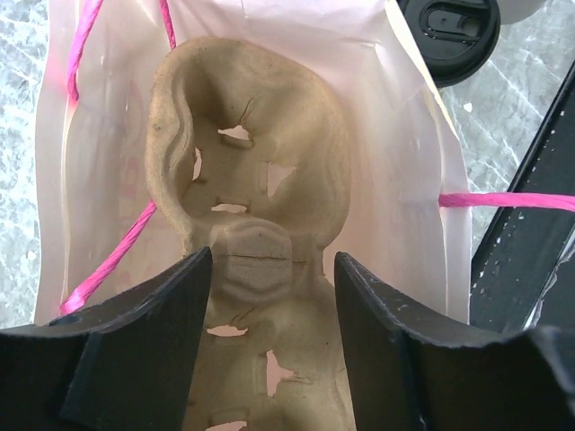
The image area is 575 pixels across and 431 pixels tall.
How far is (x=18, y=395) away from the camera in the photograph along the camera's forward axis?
0.048 meters

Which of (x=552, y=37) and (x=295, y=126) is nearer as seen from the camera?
(x=295, y=126)

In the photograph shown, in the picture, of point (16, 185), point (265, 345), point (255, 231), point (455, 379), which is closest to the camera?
point (455, 379)

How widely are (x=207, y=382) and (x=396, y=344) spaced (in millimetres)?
118

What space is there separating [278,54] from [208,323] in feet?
0.404

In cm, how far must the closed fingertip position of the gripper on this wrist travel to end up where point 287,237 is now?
1.2

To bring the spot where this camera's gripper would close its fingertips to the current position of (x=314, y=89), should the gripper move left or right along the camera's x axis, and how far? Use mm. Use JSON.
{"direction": "right", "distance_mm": 19}

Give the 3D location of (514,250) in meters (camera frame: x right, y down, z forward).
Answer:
(0.231, 0.033, 0.353)

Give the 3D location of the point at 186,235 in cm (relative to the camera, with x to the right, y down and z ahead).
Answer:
(-4.1, 0.7, 14.4)

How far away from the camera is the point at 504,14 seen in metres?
0.347

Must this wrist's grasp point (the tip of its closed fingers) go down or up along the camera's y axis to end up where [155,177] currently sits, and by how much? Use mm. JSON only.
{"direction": "up", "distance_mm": 34}

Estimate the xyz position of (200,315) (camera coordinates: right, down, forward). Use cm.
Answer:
(-3.2, 3.6, 13.1)

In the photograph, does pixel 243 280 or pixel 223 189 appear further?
pixel 223 189

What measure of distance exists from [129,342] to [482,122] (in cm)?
38.7

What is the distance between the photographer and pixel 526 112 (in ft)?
1.159

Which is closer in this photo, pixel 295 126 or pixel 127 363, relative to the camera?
pixel 127 363

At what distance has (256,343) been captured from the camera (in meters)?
0.169

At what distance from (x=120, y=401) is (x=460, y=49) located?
0.301 m

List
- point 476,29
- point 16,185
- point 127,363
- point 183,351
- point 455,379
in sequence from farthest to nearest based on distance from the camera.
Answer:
1. point 16,185
2. point 476,29
3. point 183,351
4. point 127,363
5. point 455,379

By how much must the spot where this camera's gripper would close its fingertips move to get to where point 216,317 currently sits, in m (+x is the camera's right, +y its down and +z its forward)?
(-0.024, 0.026, 0.003)

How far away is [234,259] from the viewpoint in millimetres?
146

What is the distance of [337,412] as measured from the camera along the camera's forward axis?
0.522ft

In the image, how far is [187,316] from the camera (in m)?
0.114

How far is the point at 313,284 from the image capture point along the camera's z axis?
0.512 feet

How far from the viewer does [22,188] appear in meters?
0.395

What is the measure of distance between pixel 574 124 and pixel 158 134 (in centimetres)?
40.2
